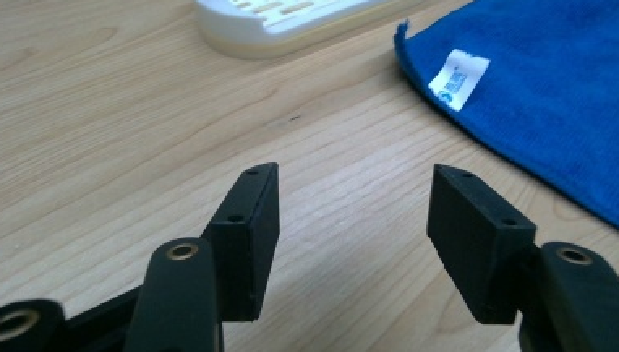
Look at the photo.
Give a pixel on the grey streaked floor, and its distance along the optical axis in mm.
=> Grey streaked floor not visible.
The spot at (354, 99) is how far from the spot at (550, 326)?
=> Approximately 139mm.
What distance separates the spot at (550, 59) from the white label @ (461, 78)?
=> Approximately 73mm.
